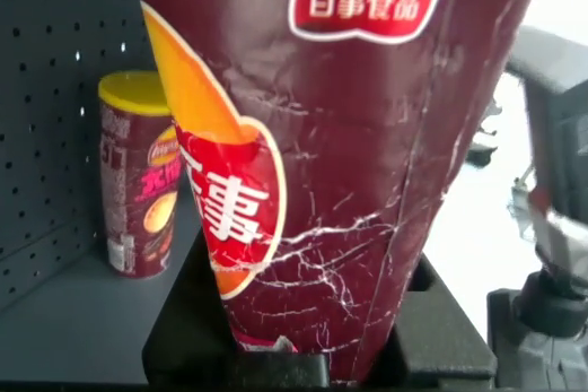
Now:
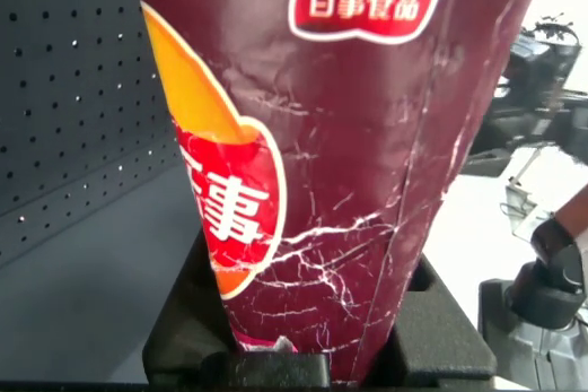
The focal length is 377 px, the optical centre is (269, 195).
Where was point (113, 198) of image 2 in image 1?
hidden
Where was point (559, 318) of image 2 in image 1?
[568, 327]
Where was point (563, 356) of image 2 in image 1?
[575, 366]
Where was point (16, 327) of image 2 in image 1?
[31, 359]
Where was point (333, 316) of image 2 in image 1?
on the gripper
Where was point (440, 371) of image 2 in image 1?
on the gripper
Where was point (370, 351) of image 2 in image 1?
on the gripper
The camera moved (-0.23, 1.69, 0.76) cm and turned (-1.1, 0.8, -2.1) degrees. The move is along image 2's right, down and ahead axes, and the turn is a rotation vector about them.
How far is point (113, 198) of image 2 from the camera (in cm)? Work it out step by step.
In image 1: hidden, so can't triangulate
Estimated depth: about 45.6 cm
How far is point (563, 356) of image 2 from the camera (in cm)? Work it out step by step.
In image 1: (575, 366)
Lens distortion: small
Without the rotation = (575, 366) rotated by (1.1, -0.8, 2.1) degrees = (558, 366)
Disparity in y = 366 - 356 = 10 px
Pixels from centre = 366 - 195 = 171 px
Depth = (focal length * move down - pixels from centre * move ahead) / disparity = (377 * 1.69 - 171 * 0.76) / 10 = (637.13 - 129.96) / 10 = 507.17 / 10 = 50.7 cm
